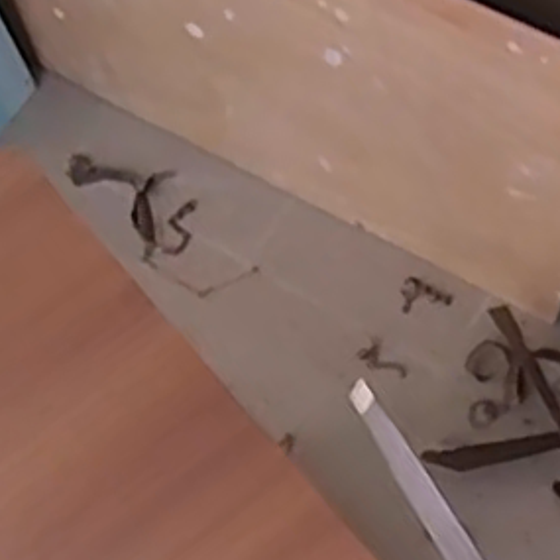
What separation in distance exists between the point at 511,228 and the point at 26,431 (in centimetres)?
72.1

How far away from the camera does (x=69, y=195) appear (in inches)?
56.08

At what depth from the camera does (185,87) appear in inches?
55.14

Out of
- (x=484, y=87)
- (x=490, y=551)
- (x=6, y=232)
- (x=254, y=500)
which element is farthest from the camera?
(x=490, y=551)

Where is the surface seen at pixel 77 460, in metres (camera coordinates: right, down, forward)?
(-0.111, 0.100, 0.619)

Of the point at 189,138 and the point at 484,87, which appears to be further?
the point at 189,138

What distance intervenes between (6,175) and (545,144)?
0.587 m

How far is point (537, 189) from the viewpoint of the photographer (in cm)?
115.5

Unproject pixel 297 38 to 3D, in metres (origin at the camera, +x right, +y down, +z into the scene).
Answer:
(0.020, -0.257, 1.224)

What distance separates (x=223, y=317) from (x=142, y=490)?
78.9 cm

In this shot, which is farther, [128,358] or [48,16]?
[48,16]

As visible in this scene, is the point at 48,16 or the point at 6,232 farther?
the point at 48,16

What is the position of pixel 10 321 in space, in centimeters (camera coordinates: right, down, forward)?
(-15.5, 2.5, 66.2)

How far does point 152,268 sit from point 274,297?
159 millimetres

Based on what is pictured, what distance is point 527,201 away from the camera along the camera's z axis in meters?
1.174

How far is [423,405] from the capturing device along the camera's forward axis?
51.38 inches

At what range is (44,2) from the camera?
144.0 cm

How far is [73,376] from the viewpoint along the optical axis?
0.640 m

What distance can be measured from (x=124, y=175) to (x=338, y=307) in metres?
0.346

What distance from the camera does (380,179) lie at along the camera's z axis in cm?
131.6

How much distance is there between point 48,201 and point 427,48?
0.521 m

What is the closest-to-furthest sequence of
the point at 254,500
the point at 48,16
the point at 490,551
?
the point at 254,500
the point at 490,551
the point at 48,16

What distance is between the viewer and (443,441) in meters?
1.281
